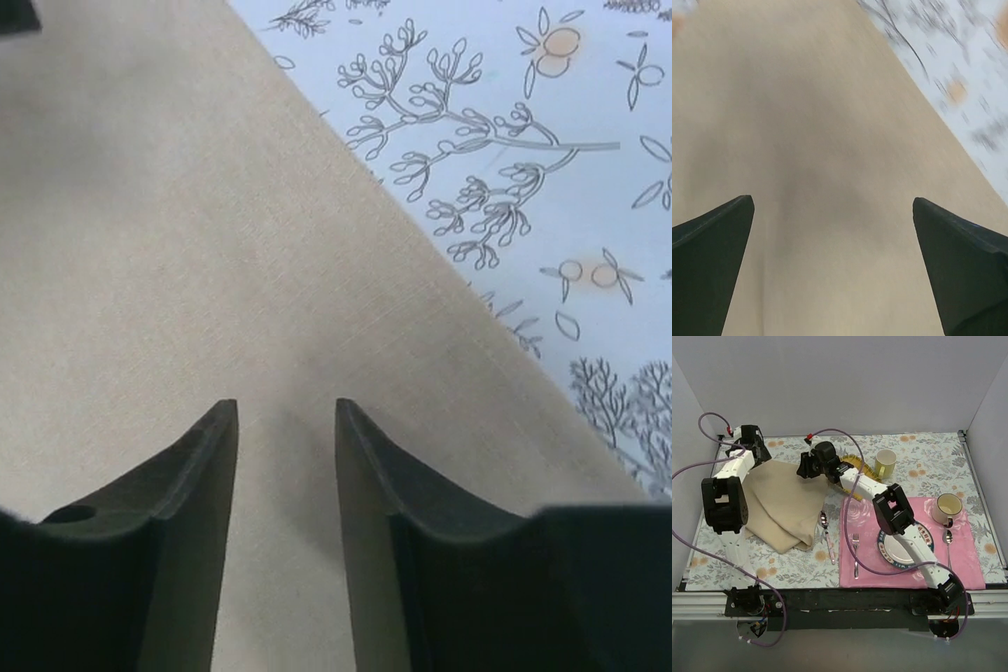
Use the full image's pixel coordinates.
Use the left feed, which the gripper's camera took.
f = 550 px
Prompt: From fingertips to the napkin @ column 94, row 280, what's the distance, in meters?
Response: 0.131 meters, roughly.

